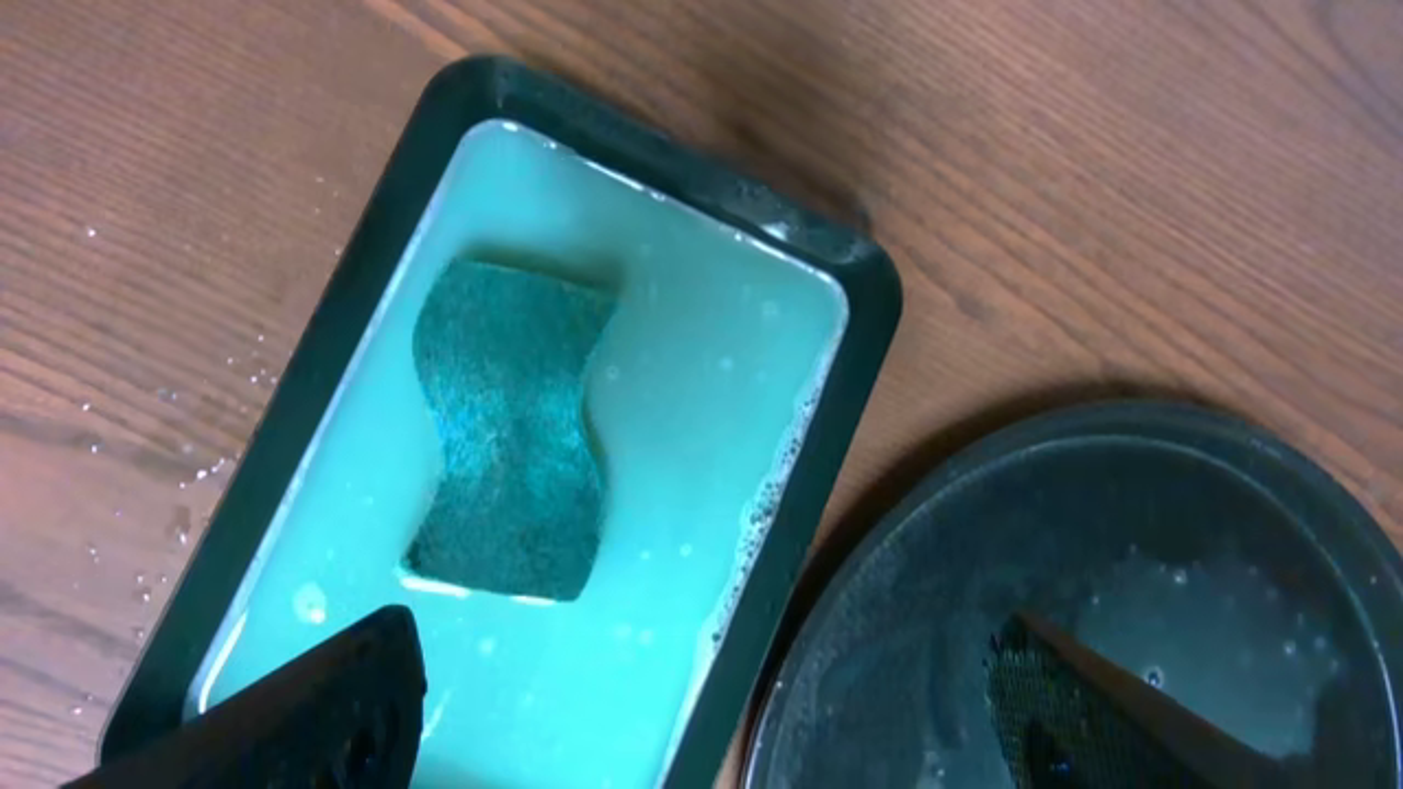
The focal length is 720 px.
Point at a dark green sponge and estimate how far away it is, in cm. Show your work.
Position in the image: (509, 327)
Edge pixels: (498, 592), (515, 270)
Size in the image = sqrt((515 - 498)^2 + (592 - 270)^2) = 322 px
Real size: about 11.4 cm
Depth = focal length * real size / size in the image = 720 * 11.4 / 322 = 25.5 cm
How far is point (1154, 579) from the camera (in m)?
0.33
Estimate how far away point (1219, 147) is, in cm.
35.4
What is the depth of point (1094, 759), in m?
0.07
